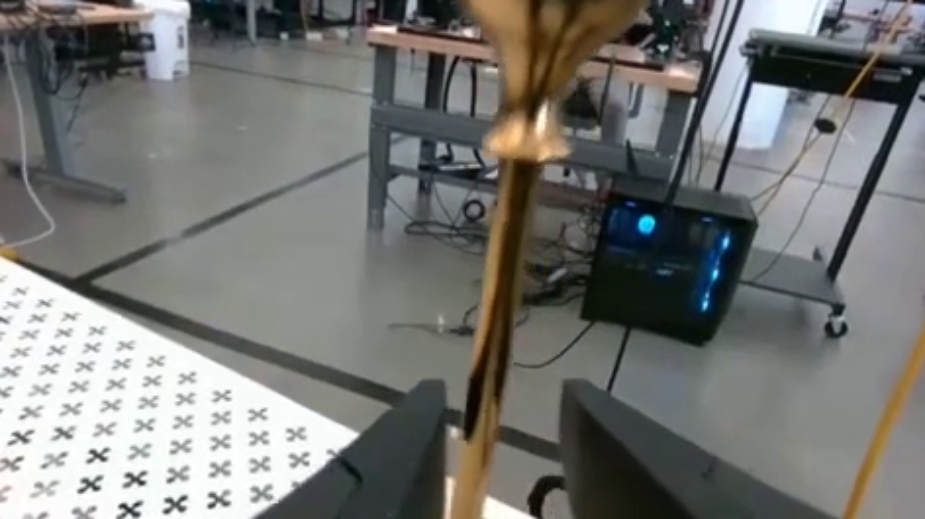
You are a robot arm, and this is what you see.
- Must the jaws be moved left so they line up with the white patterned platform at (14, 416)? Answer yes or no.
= Yes.
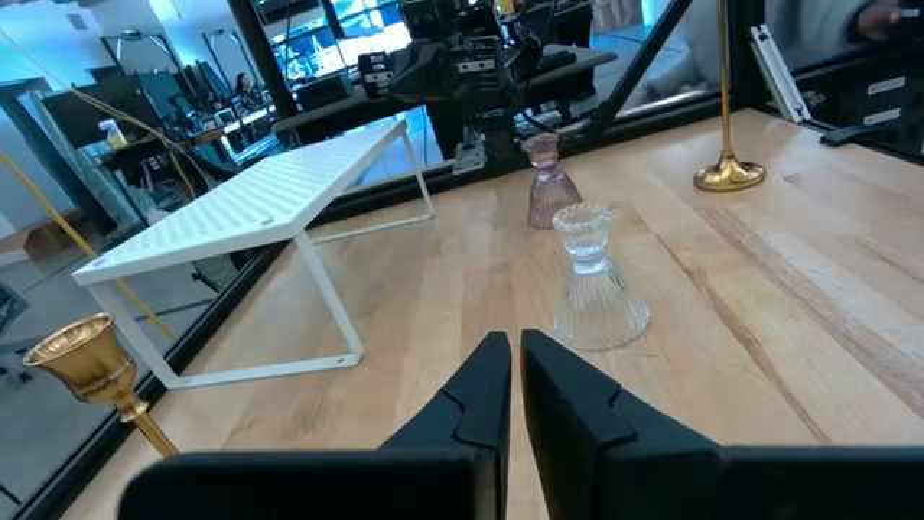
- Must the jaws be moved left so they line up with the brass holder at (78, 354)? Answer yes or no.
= Yes.
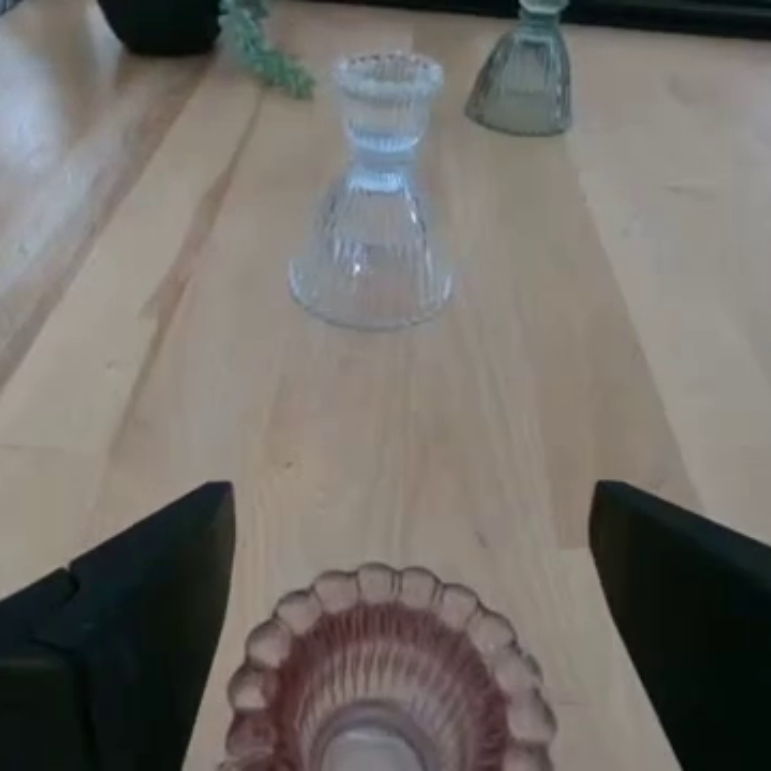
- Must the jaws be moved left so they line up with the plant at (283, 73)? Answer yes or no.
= Yes.
